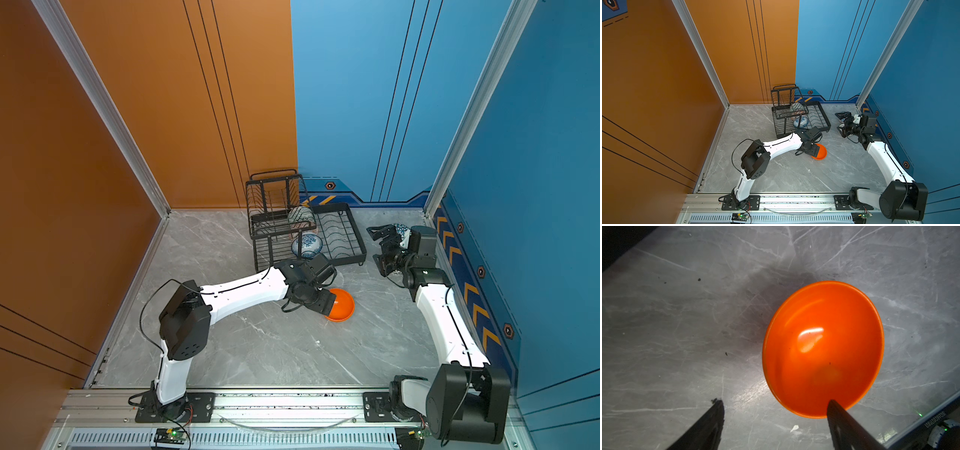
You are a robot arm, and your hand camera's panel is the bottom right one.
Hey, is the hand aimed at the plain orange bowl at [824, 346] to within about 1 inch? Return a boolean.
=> False
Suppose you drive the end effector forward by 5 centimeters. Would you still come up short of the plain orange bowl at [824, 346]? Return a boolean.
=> True
